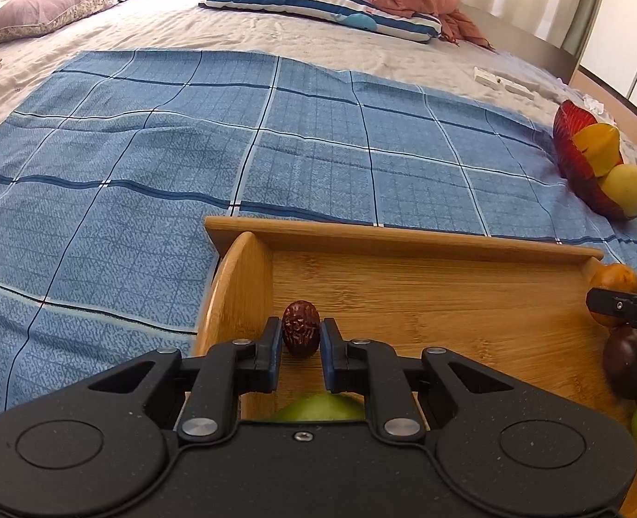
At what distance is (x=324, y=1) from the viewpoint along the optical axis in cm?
73.7

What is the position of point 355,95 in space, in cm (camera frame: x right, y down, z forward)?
(4.9, -20.8, 40.5)

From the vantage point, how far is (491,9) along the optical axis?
110.8 centimetres

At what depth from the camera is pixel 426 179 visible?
311 millimetres

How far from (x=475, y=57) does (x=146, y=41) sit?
3.055 feet

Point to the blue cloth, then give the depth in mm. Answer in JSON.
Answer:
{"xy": [165, 174], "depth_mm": 246}

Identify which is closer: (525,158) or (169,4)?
(525,158)

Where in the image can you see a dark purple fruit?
(632,363)

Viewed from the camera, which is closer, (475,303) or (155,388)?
(155,388)

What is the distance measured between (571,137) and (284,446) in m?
0.55

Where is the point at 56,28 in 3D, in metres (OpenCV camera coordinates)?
(-0.735, -0.643, 0.589)

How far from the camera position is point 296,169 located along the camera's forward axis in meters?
0.28

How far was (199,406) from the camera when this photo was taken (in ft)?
0.22

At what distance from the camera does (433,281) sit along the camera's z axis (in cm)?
22.2

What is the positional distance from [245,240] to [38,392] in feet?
0.49

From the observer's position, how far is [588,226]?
335mm

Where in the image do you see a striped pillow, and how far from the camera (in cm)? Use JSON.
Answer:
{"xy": [318, 3], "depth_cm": 73.7}

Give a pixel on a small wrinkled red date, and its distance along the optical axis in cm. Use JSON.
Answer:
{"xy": [300, 332], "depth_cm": 16.2}

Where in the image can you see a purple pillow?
[51, 7]

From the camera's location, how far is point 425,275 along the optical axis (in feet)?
0.74

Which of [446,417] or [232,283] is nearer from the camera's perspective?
[446,417]

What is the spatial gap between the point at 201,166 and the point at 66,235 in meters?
0.12

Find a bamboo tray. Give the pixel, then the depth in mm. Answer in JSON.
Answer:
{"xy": [420, 247], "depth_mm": 227}
